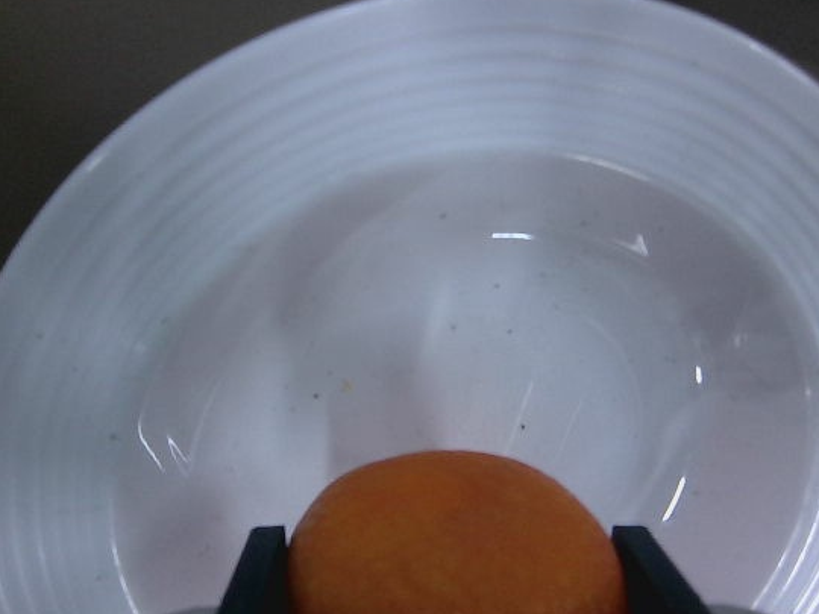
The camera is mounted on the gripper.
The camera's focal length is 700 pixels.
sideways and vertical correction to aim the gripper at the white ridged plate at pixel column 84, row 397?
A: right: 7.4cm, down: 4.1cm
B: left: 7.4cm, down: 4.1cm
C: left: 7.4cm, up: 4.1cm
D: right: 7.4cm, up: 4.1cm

C

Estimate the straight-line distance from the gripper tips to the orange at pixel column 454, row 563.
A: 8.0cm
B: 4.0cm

B

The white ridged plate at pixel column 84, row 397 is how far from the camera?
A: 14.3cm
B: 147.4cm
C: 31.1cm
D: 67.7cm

A

